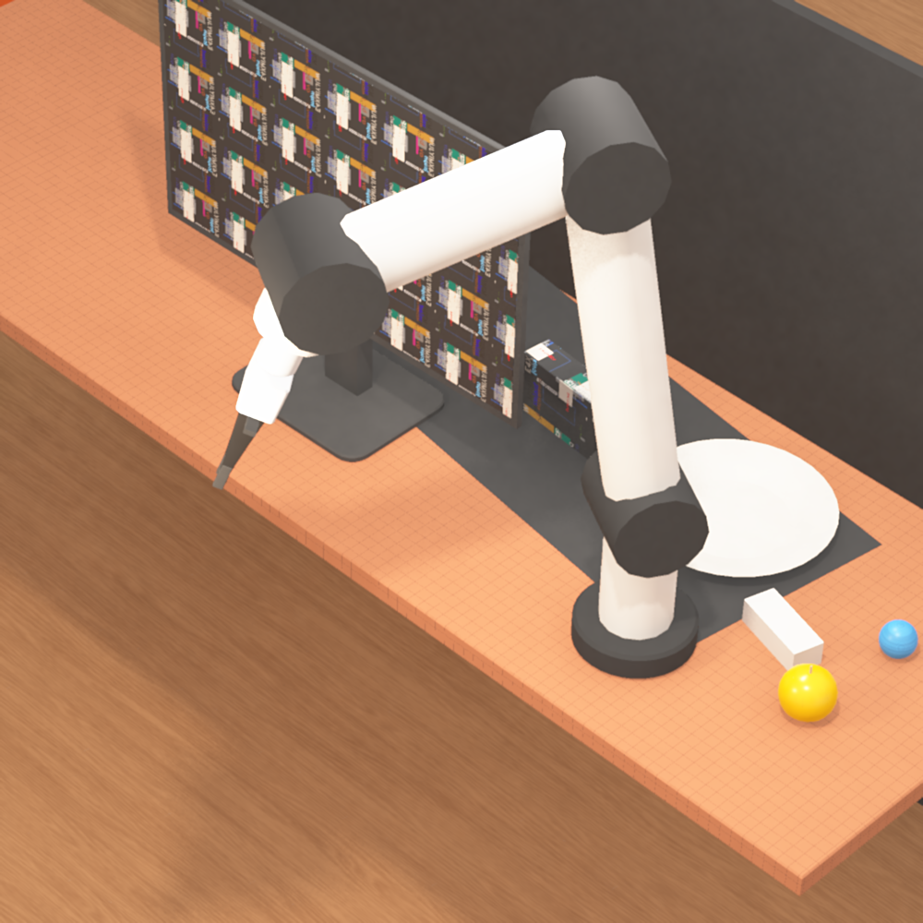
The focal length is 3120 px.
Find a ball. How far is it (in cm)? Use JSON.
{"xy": [898, 639], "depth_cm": 338.2}
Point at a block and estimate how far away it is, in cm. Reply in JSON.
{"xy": [782, 629], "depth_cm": 339.6}
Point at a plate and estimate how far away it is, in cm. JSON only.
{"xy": [757, 507], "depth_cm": 359.2}
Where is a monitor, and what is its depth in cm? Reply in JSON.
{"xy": [361, 149], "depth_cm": 346.9}
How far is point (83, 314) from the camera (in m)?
3.847
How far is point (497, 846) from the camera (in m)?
4.188
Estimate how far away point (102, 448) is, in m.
4.802
